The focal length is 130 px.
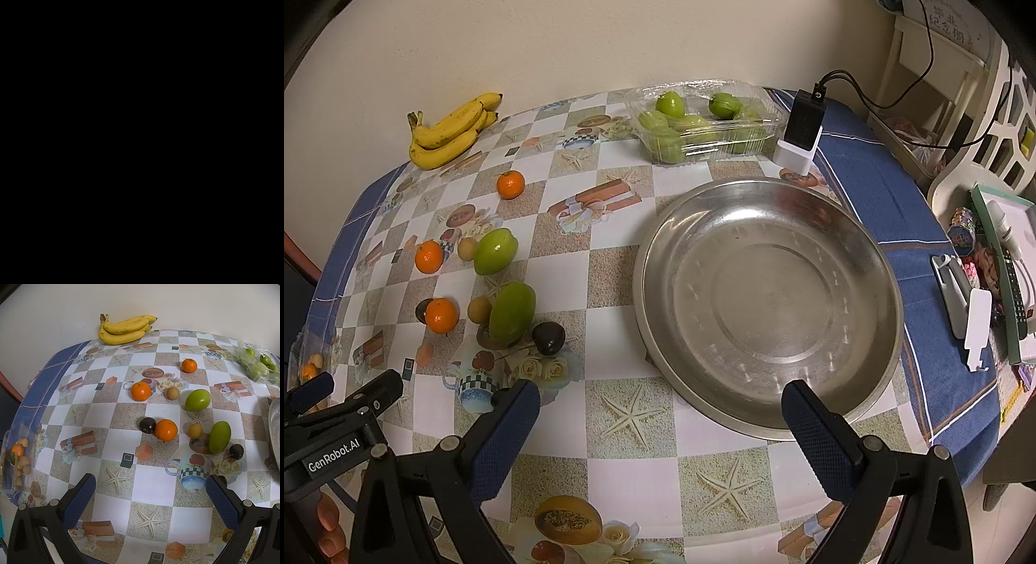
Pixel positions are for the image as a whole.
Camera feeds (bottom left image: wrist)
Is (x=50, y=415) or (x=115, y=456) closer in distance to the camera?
(x=115, y=456)

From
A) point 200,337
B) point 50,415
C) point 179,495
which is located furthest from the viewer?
point 200,337

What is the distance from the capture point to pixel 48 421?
0.991 ft

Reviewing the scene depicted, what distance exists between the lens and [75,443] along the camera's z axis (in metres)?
0.25

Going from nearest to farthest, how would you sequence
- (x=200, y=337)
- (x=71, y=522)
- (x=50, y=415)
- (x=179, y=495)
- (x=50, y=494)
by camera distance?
1. (x=71, y=522)
2. (x=179, y=495)
3. (x=50, y=494)
4. (x=50, y=415)
5. (x=200, y=337)

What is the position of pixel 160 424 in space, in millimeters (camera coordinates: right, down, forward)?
(32, 0, 203)

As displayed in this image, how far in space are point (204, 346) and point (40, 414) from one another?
0.56 meters

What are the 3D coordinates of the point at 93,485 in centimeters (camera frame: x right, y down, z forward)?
(-4.0, 5.0, 9.8)

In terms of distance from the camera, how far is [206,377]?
0.27m

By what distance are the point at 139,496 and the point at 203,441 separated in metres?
0.14

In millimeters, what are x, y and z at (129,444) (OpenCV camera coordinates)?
(-18, 35, 229)

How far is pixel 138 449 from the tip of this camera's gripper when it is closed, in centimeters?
9.6

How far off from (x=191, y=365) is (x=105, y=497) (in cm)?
31.8

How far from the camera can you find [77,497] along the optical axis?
0.07 metres

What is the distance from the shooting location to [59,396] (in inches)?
13.36

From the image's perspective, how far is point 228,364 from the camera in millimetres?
282

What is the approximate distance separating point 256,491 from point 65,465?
1.215 feet

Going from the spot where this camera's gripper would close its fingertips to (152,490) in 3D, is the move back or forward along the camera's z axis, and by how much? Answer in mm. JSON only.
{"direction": "forward", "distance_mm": 58}

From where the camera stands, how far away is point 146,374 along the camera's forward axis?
304mm

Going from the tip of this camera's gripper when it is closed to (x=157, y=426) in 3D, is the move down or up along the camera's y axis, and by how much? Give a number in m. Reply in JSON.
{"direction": "up", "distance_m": 0.042}

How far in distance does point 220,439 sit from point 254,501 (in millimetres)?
138

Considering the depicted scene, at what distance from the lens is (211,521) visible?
0.462ft

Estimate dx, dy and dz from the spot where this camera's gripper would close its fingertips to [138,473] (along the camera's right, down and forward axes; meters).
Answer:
(-0.012, 0.033, 0.075)

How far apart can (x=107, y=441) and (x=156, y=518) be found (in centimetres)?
16.1

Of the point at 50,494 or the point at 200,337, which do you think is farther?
the point at 200,337

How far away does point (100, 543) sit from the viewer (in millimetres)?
150
